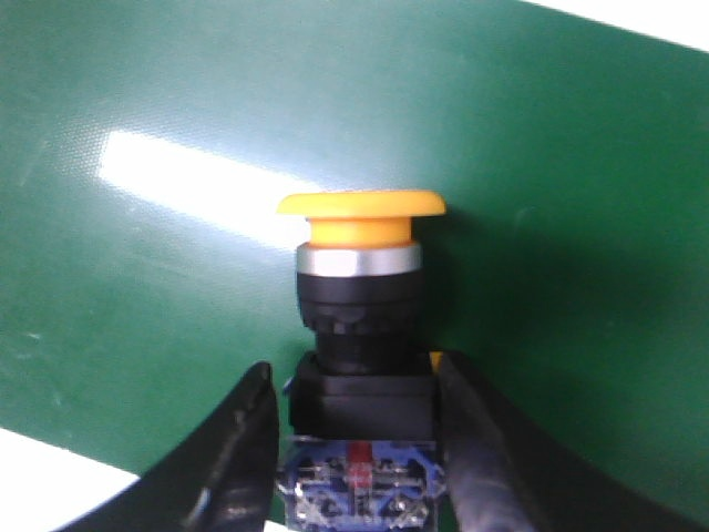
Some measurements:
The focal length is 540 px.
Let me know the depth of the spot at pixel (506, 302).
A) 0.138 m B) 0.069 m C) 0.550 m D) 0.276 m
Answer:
A
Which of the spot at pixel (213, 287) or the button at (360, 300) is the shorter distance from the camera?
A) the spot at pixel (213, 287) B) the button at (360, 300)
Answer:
B
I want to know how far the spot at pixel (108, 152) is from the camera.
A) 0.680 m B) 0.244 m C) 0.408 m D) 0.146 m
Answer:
D
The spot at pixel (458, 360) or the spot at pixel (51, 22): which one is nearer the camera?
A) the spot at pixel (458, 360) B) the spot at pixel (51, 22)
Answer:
A
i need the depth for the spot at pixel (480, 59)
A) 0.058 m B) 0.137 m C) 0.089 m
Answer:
B
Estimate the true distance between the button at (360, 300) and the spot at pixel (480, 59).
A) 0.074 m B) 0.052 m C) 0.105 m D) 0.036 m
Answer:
A
